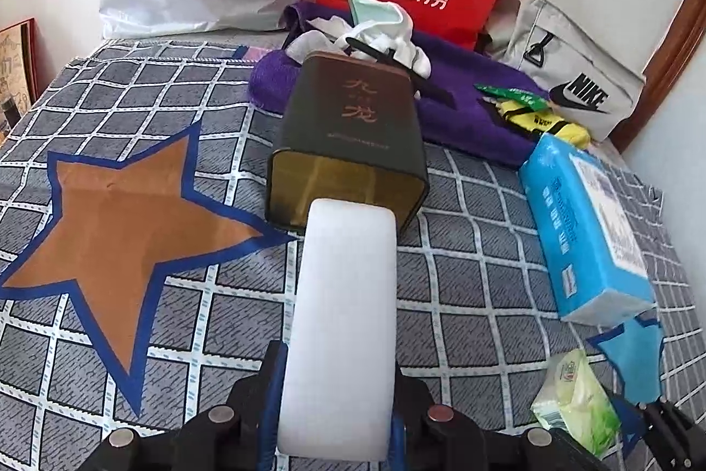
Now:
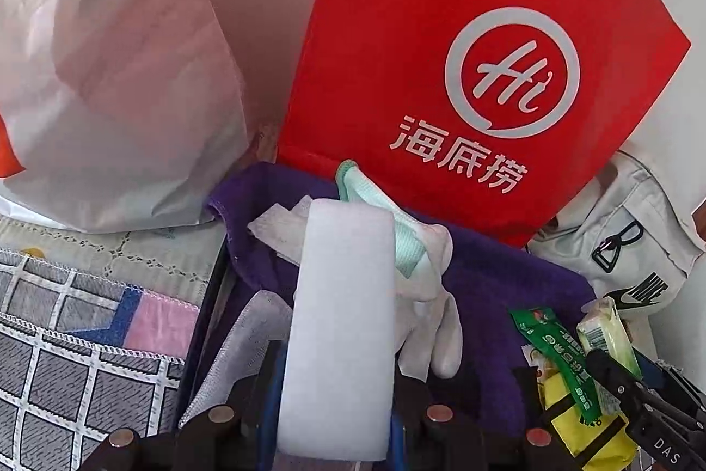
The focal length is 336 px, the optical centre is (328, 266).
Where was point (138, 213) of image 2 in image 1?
[250, 12]
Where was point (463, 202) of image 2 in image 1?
[420, 16]
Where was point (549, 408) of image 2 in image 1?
[507, 114]
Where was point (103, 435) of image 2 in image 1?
[229, 81]
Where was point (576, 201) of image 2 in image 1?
[501, 25]
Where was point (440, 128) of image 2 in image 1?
out of view
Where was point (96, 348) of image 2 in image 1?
[224, 60]
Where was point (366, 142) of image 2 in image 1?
out of view
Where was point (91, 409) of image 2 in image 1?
[222, 76]
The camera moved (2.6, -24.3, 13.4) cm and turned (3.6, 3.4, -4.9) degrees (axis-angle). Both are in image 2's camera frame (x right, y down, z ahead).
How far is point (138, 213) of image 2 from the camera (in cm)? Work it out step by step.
Match in image 1: (250, 12)
Lens distortion: too large to triangulate
Depth: about 16.9 cm
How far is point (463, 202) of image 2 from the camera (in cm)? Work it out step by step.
Match in image 1: (420, 16)
Lens distortion: too large to triangulate
Depth: about 22.3 cm
